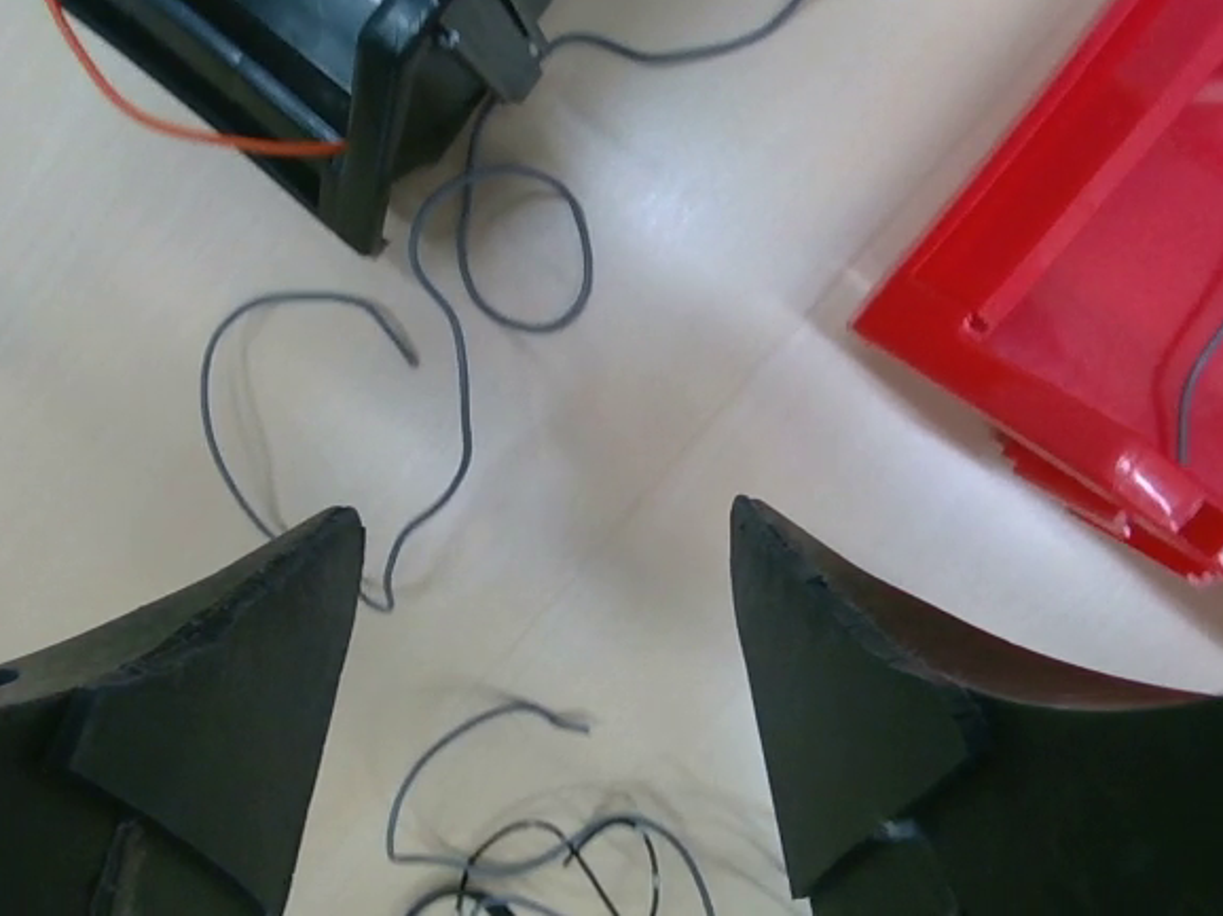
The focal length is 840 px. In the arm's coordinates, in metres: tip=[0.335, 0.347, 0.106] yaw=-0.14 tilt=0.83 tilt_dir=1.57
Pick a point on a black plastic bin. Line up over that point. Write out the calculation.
Black plastic bin: at (269, 11)
Where the gripper would land: (598, 472)
Error right in the image ~ -0.081 m
Error up in the image ~ 0.120 m
Image right, in the arm's axes = (cos(yaw), sin(yaw)) = (cos(-0.14), sin(-0.14)) = (0.990, -0.140)
Image up, in the arm's axes = (-sin(yaw), cos(yaw)) = (0.140, 0.990)
Move = error right * image right + error up * image up = -0.081 * (0.990, -0.140) + 0.120 * (0.140, 0.990) = (-0.063, 0.130) m
Goal = tip + move = (0.335, 0.347) + (-0.063, 0.130) = (0.272, 0.477) m
Distance to move = sqrt((-0.063)**2 + 0.130**2) = 0.144 m
Lined up before moving (within 0.02 m)? 0.144 >= 0.02, so no
